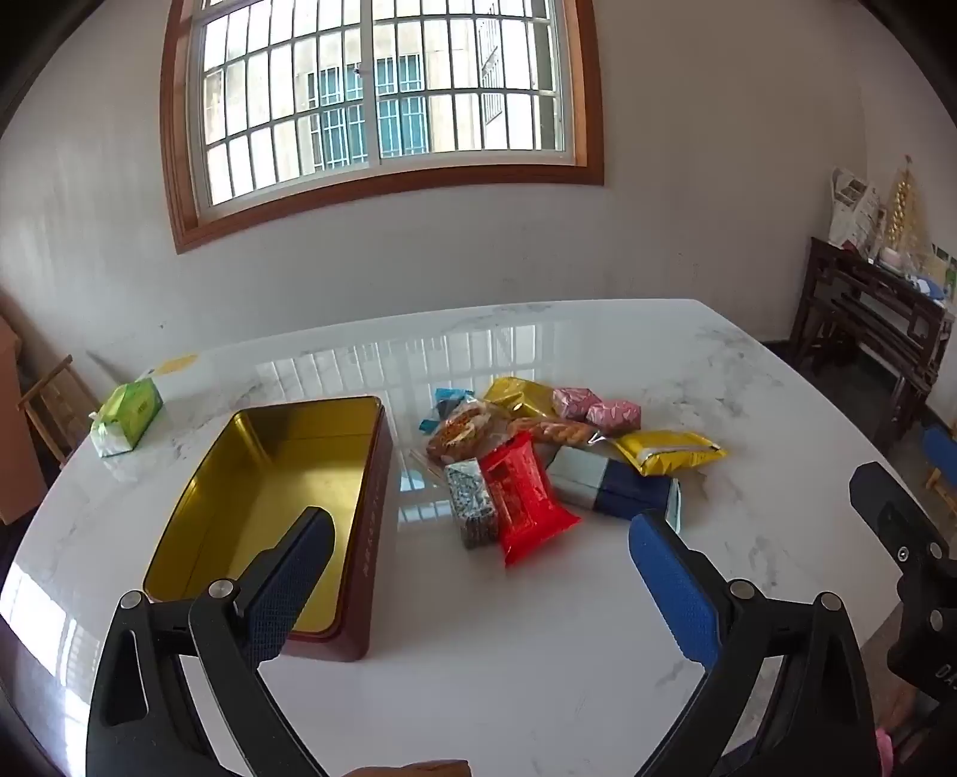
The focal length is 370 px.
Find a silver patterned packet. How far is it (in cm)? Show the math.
Position in the image: (473, 502)
Edges: (452, 510), (491, 497)
Size in pixels = √((491 − 452)² + (510 − 497)²) = 41 px
Real size ≈ 2.9 cm
Distance = focal length × real size ÷ size in pixels = 370 × 2.9 ÷ 41 = 26.2 cm
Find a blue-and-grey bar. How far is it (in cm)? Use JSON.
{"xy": [610, 485], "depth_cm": 27.8}
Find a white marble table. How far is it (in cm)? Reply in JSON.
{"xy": [539, 646], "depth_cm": 19.3}
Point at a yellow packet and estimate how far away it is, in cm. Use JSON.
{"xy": [670, 452], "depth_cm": 28.0}
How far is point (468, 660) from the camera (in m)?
0.188
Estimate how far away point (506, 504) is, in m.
0.272
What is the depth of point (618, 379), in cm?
43.7
